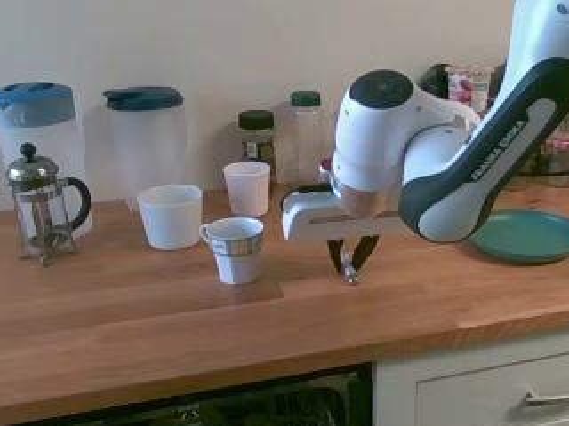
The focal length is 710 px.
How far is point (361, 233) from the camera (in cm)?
95.9
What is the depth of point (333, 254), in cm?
99.8
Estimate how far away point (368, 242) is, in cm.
99.3
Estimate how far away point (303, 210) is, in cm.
89.2
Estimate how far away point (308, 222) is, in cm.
91.7
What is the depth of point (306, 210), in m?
0.893
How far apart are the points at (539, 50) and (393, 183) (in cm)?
27.0
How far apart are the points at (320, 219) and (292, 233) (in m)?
0.042
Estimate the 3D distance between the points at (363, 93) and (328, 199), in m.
0.173
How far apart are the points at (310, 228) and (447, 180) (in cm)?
25.5
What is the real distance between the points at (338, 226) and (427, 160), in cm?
20.4
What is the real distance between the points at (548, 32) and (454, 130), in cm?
18.0
